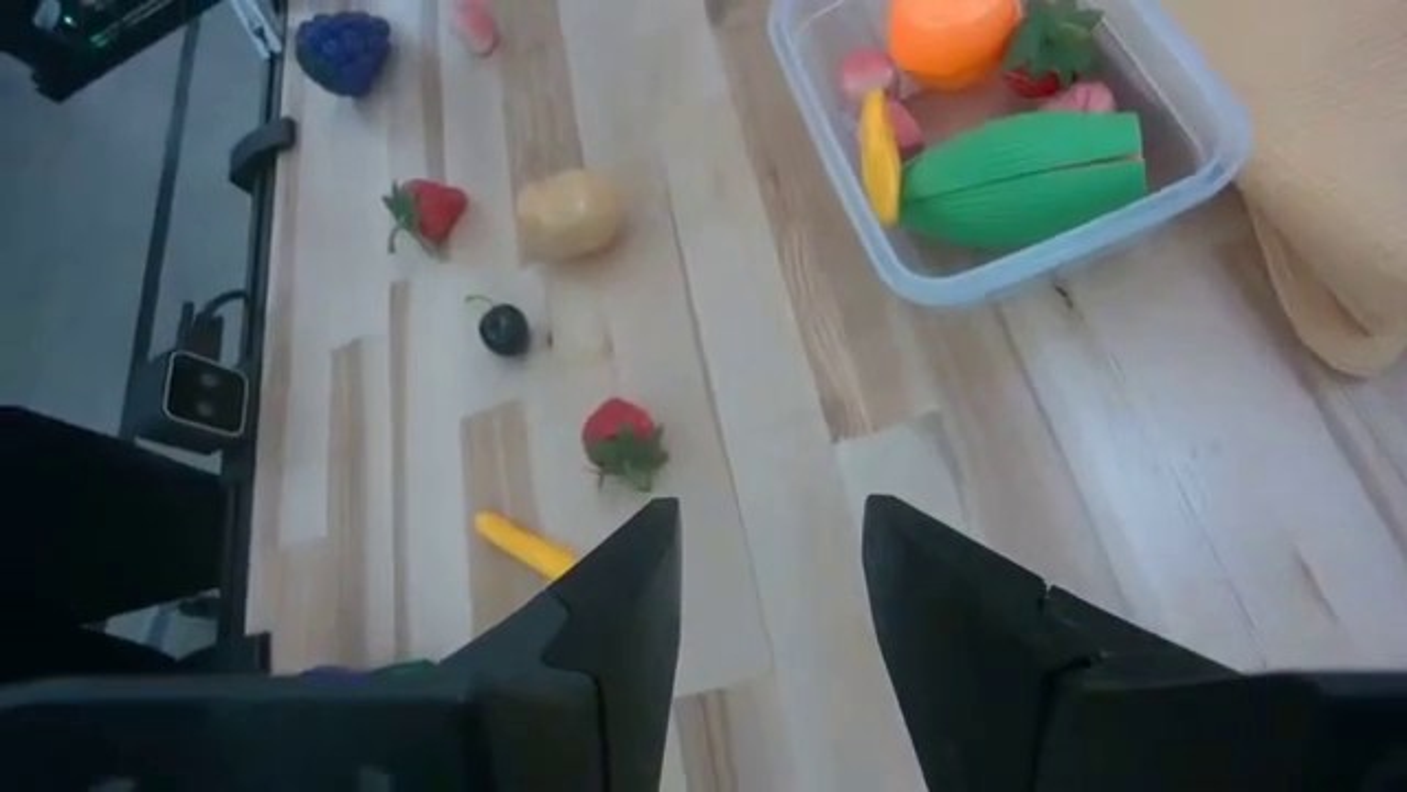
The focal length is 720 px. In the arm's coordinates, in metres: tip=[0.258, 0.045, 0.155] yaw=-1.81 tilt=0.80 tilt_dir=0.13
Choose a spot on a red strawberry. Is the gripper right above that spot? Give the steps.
Red strawberry: pixel (623, 436)
Spot straight below the gripper: (902, 617)
Offset right in the picture ≈ -0.101 m
Offset up in the picture ≈ 0.072 m
Picture right, in the arm's axes = (cos(yaw), sin(yaw)) = (cos(-1.81), sin(-1.81)) = (-0.237, -0.972)
Picture up, in the arm's axes = (-sin(yaw), cos(yaw)) = (0.972, -0.237)
Move = offset right × picture right + offset up × picture up = -0.101 × (-0.237, -0.972) + 0.072 × (0.972, -0.237) = (0.094, 0.081) m
New position = tip + move = (0.258, 0.045) + (0.094, 0.081) = (0.352, 0.126) m
Length of the move = √(0.094² + 0.081²) = 0.124 m
Lined up (within 0.02 m)? 0.124 ≥ 0.02, so no
